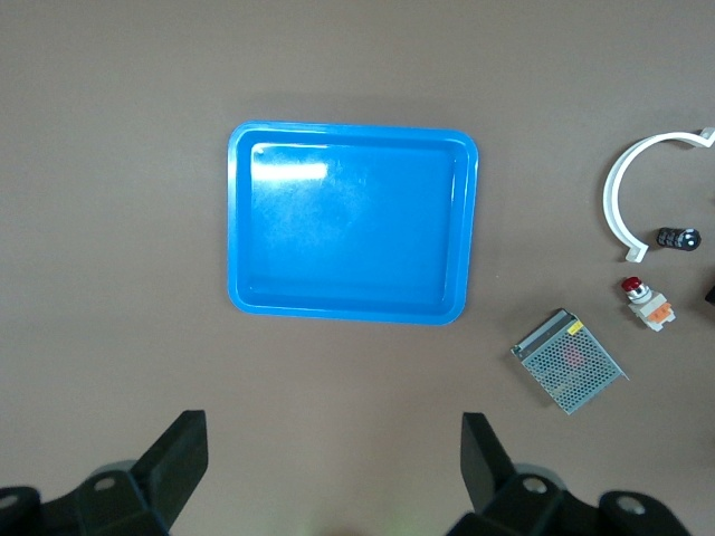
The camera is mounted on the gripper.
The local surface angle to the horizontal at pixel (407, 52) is 0 degrees.
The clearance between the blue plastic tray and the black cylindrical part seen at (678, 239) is 0.267 m.
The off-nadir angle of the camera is 9 degrees.
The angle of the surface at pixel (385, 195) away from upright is 90 degrees.
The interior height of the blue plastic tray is 0.029 m.
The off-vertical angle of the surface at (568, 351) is 86 degrees.
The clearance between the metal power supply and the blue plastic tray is 0.101 m.
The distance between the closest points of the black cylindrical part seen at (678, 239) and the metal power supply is 0.153 m.
